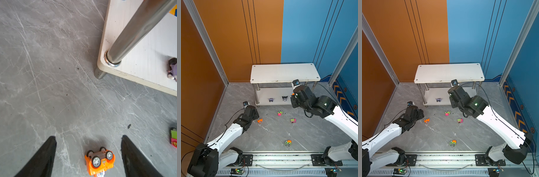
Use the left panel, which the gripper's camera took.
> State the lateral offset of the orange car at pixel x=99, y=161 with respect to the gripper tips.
1.7 cm to the right.
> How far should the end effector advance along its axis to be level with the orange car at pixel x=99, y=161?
2.6 cm.
